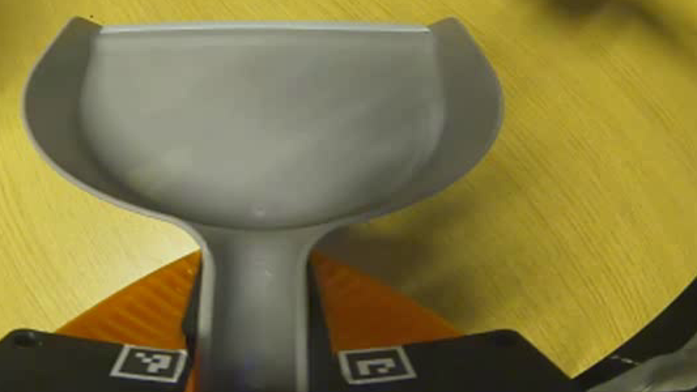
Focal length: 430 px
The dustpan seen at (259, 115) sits 18 centimetres from the camera.
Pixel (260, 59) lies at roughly 19 centimetres from the camera.
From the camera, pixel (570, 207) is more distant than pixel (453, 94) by 4 centimetres.
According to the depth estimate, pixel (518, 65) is 26 centimetres from the camera.
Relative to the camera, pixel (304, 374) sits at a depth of 9 centimetres.
